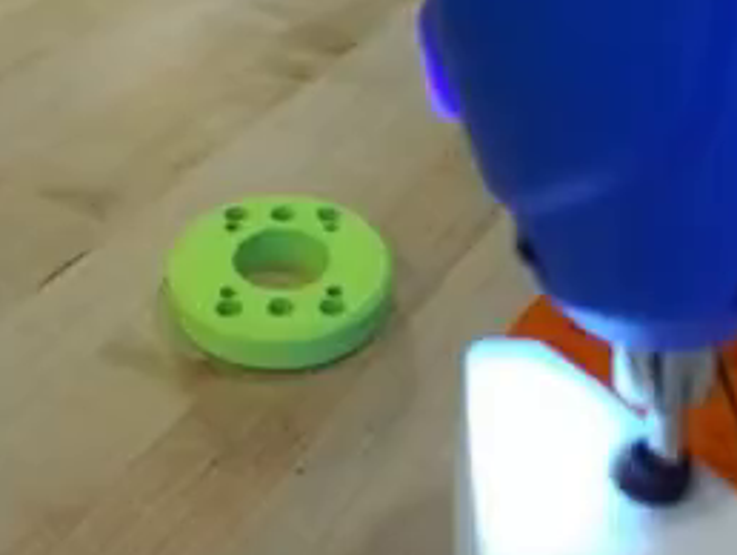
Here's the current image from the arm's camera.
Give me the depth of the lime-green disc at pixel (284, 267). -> 43.0 cm
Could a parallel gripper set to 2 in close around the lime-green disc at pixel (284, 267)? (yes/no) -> No
